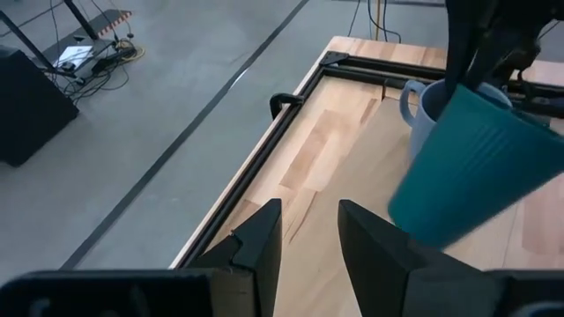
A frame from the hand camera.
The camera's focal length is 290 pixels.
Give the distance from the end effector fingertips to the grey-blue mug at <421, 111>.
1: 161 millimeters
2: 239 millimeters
2: 239 millimeters
